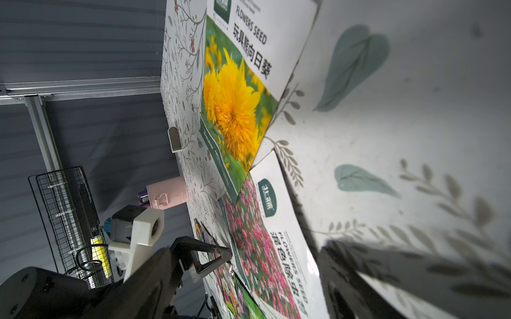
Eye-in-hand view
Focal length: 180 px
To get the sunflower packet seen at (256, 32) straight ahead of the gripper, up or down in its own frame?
The gripper should go up.
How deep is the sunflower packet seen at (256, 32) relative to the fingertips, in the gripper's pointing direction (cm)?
The sunflower packet seen at (256, 32): 5.8 centimeters.
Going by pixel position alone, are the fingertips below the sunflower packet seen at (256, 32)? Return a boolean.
True.
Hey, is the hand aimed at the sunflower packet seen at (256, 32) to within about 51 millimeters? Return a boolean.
false
